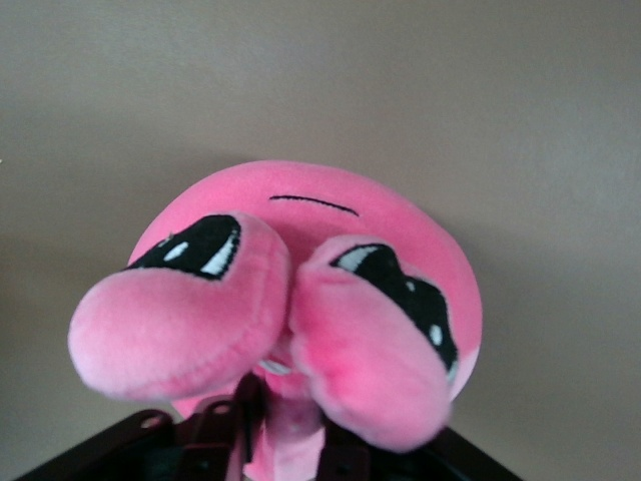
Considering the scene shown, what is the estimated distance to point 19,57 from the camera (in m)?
0.238

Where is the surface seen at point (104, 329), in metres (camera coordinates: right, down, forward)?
(-0.058, 0.023, 0.102)

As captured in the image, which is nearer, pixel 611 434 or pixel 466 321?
pixel 466 321

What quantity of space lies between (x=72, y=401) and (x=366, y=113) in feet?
0.987

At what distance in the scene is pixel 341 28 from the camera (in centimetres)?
23.2

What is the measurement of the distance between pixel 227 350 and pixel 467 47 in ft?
0.741

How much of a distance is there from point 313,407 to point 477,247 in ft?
0.566

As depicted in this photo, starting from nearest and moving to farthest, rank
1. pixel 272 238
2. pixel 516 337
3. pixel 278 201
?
pixel 272 238 < pixel 278 201 < pixel 516 337

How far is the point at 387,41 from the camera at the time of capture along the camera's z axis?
0.233m

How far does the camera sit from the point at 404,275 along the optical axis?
13.2 cm

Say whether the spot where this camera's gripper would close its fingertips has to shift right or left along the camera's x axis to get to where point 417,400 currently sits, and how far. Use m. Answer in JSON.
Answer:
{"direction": "right", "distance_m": 0.036}

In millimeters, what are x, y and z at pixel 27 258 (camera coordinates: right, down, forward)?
(-205, 11, 267)

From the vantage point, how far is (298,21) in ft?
0.759

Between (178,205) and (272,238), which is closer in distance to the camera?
(272,238)

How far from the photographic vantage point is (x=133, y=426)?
108 mm

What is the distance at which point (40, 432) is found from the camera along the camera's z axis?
0.299 m

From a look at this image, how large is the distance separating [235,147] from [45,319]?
187 millimetres

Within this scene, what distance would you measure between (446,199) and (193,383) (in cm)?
20.2

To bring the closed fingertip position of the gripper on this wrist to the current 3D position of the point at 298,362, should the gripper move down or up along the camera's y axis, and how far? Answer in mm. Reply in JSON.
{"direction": "up", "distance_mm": 23}

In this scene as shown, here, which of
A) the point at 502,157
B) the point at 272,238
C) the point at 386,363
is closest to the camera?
the point at 386,363

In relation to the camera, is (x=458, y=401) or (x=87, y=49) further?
(x=458, y=401)

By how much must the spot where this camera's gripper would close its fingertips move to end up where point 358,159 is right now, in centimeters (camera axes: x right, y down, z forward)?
(3.3, -11.3, 8.6)

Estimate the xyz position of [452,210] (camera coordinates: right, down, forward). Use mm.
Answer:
(86, -21, 257)

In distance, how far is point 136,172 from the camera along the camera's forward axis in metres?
0.253

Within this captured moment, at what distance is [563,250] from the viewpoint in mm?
261

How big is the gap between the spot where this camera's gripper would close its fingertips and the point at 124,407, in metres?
0.201

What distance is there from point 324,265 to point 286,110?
0.147m
